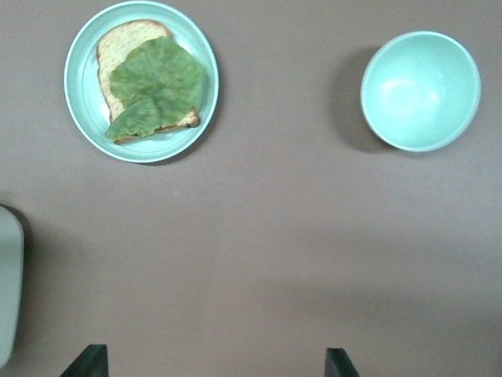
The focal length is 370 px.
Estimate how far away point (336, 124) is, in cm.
48.9
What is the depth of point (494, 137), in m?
0.483
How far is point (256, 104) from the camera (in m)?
0.490
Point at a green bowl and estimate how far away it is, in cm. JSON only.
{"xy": [420, 91], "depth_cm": 46.8}
